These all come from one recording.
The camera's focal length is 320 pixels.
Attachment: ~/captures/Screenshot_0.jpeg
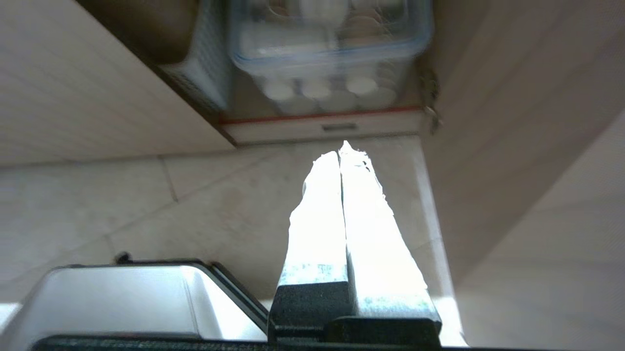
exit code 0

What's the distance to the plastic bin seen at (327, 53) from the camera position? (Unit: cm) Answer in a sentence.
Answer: Measured from the camera, the plastic bin seen at (327, 53) is 46.0 cm away.
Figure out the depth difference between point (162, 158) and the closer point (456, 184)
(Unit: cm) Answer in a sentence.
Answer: Measured from the camera, point (162, 158) sits behind point (456, 184) by 29.6 cm.
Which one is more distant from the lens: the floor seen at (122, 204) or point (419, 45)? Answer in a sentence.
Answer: Between the floor seen at (122, 204) and point (419, 45), the one lying at greater depth is the floor seen at (122, 204).
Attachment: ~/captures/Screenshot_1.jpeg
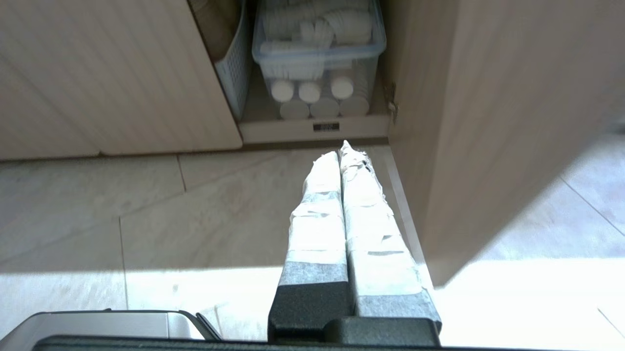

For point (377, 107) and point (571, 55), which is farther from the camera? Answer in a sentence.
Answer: Of point (377, 107) and point (571, 55), the more distant from the viewpoint is point (377, 107).
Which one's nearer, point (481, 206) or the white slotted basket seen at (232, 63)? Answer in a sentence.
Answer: Out of point (481, 206) and the white slotted basket seen at (232, 63), closest to the camera is point (481, 206).
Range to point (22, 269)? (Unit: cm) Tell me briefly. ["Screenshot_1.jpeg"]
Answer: Measured from the camera, point (22, 269) is 78.5 cm away.
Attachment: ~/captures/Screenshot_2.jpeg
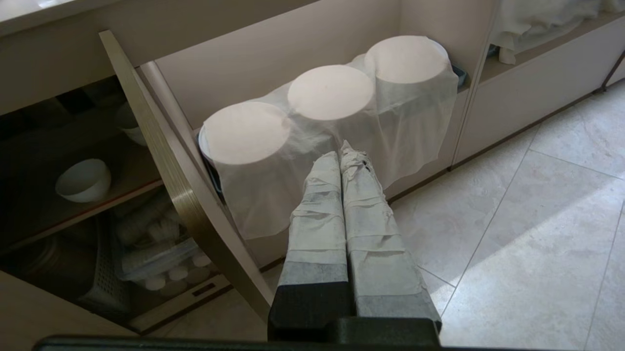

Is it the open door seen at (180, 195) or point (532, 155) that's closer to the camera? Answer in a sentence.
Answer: In the depth comparison of the open door seen at (180, 195) and point (532, 155), the closer one is the open door seen at (180, 195).
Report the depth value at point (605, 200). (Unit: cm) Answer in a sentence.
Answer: The estimated depth of point (605, 200) from the camera is 115.0 cm.
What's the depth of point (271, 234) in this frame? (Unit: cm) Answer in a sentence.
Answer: Relative to the camera, point (271, 234) sits at a depth of 95.0 cm.
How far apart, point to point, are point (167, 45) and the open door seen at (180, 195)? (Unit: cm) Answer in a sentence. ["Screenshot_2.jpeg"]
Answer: Between point (167, 45) and the open door seen at (180, 195), the distance is 39.1 cm.
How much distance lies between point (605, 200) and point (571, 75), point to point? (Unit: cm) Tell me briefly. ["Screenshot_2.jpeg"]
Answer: From point (605, 200) to point (571, 75) it is 51.6 cm.
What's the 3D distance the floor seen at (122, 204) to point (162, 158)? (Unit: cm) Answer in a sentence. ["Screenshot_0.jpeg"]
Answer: The estimated distance from point (162, 158) to the floor seen at (122, 204) is 15.0 cm.
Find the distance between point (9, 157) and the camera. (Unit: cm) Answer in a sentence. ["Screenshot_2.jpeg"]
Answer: Relative to the camera, point (9, 157) sits at a depth of 84.1 cm.
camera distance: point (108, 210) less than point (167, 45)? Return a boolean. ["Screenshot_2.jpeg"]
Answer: False
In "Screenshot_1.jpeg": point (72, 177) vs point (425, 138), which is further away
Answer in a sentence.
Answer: As for point (72, 177) and point (425, 138), the farther away is point (72, 177).
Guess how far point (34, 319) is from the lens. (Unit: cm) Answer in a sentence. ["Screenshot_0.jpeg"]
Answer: As far as I can tell, point (34, 319) is 47.0 cm from the camera.
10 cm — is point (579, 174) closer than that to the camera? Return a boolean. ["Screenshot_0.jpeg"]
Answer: False
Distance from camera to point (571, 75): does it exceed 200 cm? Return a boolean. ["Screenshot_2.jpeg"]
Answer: False
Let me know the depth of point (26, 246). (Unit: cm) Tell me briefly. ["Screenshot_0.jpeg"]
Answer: The distance from the camera to point (26, 246) is 77.5 cm.
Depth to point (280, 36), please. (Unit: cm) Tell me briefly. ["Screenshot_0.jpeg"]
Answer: The depth of point (280, 36) is 48.0 cm.
